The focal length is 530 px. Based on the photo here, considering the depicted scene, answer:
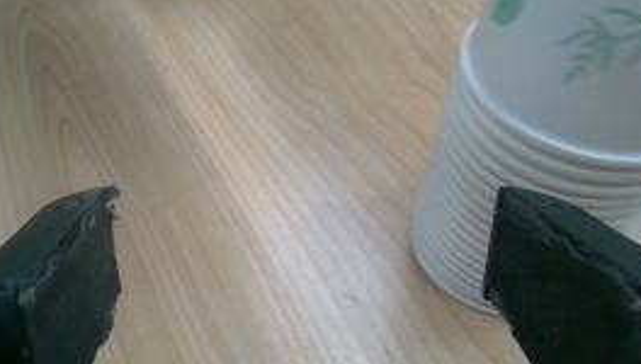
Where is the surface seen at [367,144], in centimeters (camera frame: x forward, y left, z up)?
(26.5, -2.2, 1.8)

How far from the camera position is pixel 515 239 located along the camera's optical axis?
9.3 cm

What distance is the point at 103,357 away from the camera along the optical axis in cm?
19.6

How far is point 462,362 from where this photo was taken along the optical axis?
20.1 centimetres

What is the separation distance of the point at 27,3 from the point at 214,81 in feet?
0.519

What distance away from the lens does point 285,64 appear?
0.300 meters

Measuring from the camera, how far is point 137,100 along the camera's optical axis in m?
0.281

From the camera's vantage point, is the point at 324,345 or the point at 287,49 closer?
the point at 324,345

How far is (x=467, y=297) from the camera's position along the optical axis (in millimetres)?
209

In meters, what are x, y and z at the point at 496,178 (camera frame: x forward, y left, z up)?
(0.158, -0.050, 0.001)

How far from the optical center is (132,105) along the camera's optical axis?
0.279 m

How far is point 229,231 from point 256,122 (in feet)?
0.220

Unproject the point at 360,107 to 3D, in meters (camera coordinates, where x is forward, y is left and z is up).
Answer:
(0.280, -0.020, 0.038)

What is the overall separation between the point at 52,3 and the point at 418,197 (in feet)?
0.905

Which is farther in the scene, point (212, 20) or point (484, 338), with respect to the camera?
point (212, 20)

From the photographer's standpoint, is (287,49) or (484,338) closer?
(484,338)

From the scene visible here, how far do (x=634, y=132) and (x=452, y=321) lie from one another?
0.105 metres

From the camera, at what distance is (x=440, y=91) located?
289 millimetres

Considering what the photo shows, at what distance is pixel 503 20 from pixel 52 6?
307 mm

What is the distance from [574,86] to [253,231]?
14.4 cm

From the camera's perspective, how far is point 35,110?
0.275m

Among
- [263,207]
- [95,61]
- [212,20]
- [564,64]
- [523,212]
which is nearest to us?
[523,212]

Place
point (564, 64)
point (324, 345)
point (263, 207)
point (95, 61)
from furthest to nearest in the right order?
1. point (95, 61)
2. point (263, 207)
3. point (324, 345)
4. point (564, 64)
